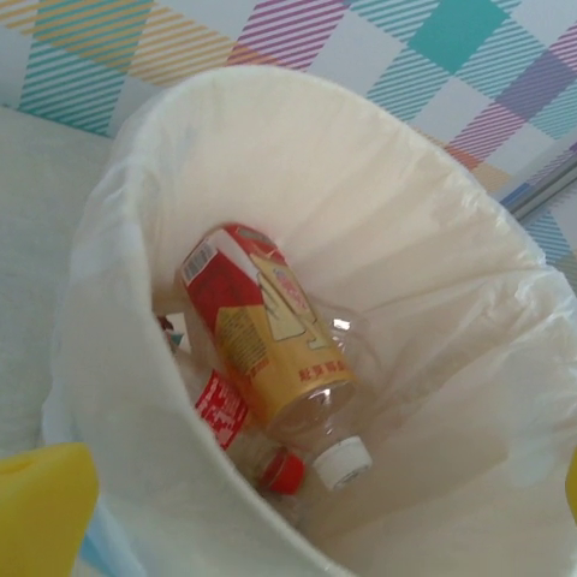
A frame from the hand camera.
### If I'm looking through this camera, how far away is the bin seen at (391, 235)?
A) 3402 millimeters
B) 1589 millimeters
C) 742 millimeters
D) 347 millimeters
D) 347 millimeters

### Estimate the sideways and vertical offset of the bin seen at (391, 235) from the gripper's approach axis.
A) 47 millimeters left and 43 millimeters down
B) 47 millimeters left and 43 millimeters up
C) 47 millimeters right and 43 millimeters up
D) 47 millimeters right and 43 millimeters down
D) 47 millimeters right and 43 millimeters down

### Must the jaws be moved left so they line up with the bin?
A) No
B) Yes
A) No

